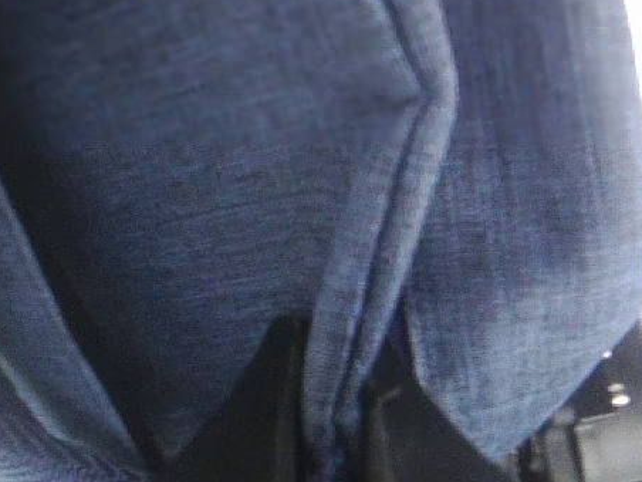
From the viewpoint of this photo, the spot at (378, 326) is 0.099 metres away.
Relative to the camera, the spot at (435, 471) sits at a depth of 0.077 metres.
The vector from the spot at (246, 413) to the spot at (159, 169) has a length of 0.049 metres.
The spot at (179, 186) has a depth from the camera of 0.120 metres.
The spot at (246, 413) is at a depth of 0.090 metres.
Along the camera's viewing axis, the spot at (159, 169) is 0.119 metres out.
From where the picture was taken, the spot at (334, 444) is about 0.095 metres away.
